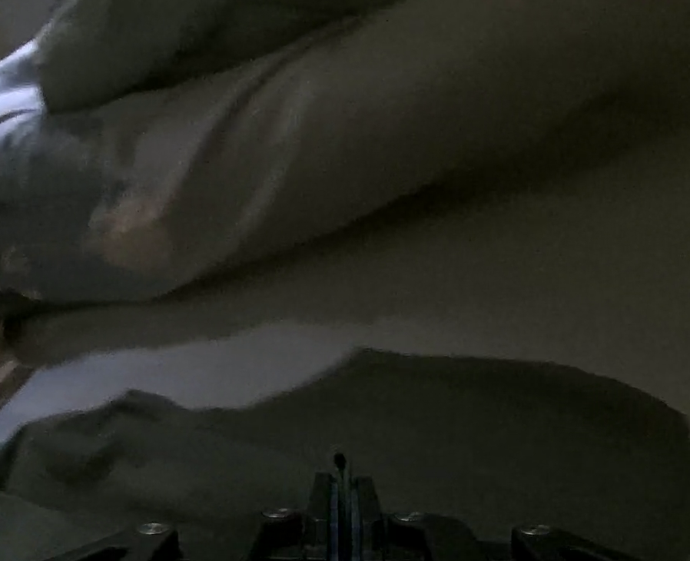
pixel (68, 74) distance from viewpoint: 53.9 cm
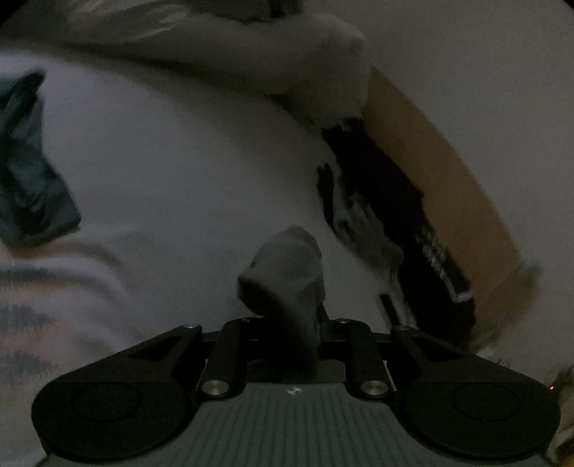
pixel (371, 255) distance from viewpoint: 61.5 cm
